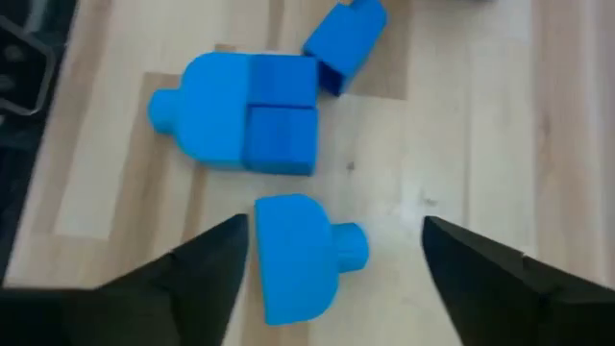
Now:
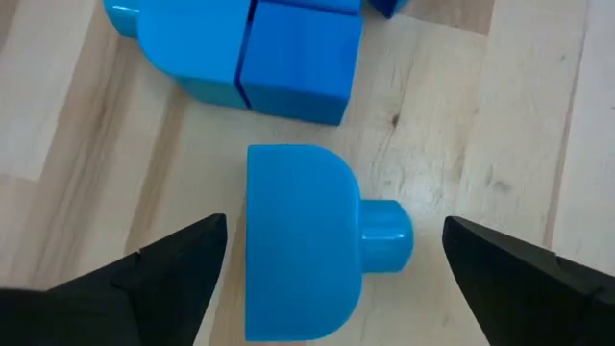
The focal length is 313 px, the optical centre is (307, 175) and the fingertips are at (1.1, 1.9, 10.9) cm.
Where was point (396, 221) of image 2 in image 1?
[356, 236]
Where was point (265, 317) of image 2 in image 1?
[279, 308]
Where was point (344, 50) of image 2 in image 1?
[308, 132]
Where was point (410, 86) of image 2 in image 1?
[359, 141]
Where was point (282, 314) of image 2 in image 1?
[291, 303]
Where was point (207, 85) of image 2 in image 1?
[222, 161]
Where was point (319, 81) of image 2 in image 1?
[294, 153]
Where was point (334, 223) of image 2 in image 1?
[314, 241]
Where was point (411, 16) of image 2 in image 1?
[353, 94]
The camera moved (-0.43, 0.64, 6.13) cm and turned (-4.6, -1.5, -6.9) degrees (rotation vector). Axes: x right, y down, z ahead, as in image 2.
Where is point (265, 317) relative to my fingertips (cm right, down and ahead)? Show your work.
In image 1: (279, 308)
Lens distortion: small
Without the rotation = (279, 308) rotated by (4.6, 1.5, 6.9) degrees = (274, 275)
Shift in y = 275 − 317 = -42 px
Pixels from centre = 275 − 175 = 100 px
Depth = (focal length × move down − pixels from centre × move ahead) ÷ shift = (313 × 0.64 − 100 × 6.13) ÷ (-42) = (200.32 − 613) ÷ (-42) = -412.68 ÷ (-42) = 9.8 cm
Right of the camera = (x − centre x) × depth ÷ focal length = (265 − 307) × 9.8 ÷ 313 = -1.3 cm
Down from the camera = (y − centre y) × depth ÷ focal length = (317 − 175) × 9.8 ÷ 313 = 4.4 cm
From the fingertips = (right, down, depth) − fingertips = (-1.3, 4.4, 9.8) − (1.1, 1.9, 10.9) = (-2.4, 2.5, -1.1) cm
Would the fingertips close on that exact spot? no
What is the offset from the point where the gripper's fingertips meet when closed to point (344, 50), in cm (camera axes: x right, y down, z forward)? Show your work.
In image 1: (308, 132)
Lens distortion: small
Without the rotation = (308, 132) rotated by (4.6, 1.5, 6.9) degrees = (323, 107)
Shift in y = 107 − 50 = 57 px
Pixels from centre = 107 − 175 = -68 px
Depth = (focal length × move down − pixels from centre × move ahead) ÷ shift = (313 × 0.64 − (-68) × 6.13) ÷ 57 = (200.32 − (-416.84)) ÷ 57 = 617.16 ÷ 57 = 10.8 cm
Right of the camera = (x − centre x) × depth ÷ focal length = (344 − 307) × 10.8 ÷ 313 = 1.3 cm
Down from the camera = (y − centre y) × depth ÷ focal length = (50 − 175) × 10.8 ÷ 313 = -4.3 cm
From the fingertips = (right, down, depth) − fingertips = (1.3, -4.3, 10.8) − (1.1, 1.9, 10.9) = (0.2, -6.2, -0.1) cm
Would the fingertips close on that exact spot? no
